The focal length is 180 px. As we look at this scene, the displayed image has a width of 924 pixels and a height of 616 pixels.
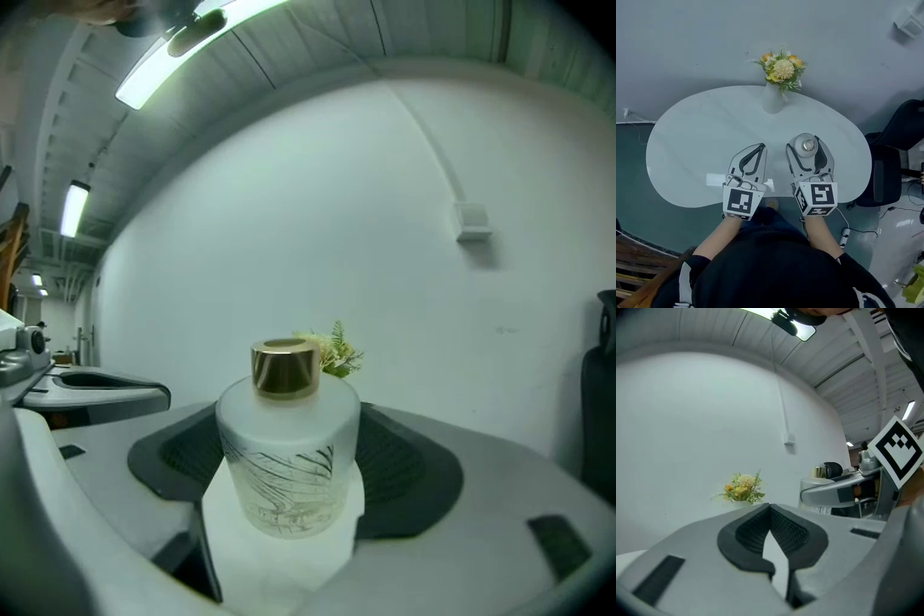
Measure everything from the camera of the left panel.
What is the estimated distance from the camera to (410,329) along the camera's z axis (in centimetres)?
41.1

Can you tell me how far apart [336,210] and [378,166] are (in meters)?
0.208

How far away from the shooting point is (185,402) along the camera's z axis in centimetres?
66.2

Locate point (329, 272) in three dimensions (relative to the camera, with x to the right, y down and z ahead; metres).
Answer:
(0.059, -0.098, 0.499)

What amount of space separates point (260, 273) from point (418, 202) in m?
0.522

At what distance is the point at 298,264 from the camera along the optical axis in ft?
1.754

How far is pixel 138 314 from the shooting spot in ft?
2.981

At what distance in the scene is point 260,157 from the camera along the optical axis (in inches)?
26.12

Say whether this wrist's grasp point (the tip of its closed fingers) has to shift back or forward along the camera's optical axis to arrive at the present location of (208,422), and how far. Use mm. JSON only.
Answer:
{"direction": "back", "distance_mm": 31}

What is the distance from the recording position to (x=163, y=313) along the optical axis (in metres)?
0.785

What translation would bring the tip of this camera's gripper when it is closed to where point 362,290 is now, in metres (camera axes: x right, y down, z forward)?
(0.158, -0.098, 0.357)

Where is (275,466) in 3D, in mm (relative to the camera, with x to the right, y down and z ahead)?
(-12, 65, 60)

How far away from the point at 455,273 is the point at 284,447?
51.4cm

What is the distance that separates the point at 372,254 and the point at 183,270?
82.5 centimetres

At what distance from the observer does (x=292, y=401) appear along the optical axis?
80 mm

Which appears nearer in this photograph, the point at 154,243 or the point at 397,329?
the point at 397,329

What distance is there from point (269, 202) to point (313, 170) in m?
0.200

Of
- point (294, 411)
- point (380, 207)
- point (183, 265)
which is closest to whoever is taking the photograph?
point (294, 411)

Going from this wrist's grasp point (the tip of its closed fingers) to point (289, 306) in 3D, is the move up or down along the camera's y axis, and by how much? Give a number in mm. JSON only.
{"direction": "up", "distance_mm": 58}

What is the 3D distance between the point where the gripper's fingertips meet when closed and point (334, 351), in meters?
0.212

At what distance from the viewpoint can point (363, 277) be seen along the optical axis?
0.465m

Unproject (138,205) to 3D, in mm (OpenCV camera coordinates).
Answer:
(-1673, -1051, 1232)

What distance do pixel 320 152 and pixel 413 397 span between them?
0.837m

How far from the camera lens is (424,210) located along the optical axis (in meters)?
0.422

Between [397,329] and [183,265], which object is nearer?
[397,329]

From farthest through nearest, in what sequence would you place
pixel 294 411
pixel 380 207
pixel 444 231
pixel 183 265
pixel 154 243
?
pixel 154 243 > pixel 183 265 > pixel 380 207 > pixel 444 231 > pixel 294 411

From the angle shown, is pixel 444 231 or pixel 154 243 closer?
pixel 444 231
